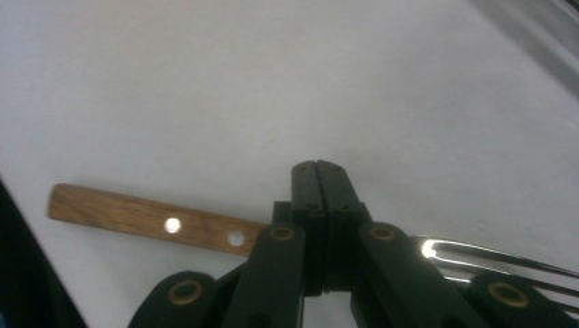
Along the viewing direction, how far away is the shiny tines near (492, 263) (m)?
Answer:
0.113
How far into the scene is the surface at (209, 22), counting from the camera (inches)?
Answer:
5.5
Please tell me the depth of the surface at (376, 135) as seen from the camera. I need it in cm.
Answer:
12.4
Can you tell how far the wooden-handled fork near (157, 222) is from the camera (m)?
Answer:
0.121
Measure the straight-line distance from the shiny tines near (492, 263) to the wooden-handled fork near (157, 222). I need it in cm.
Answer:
13.2
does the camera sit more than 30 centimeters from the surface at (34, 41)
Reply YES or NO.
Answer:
NO
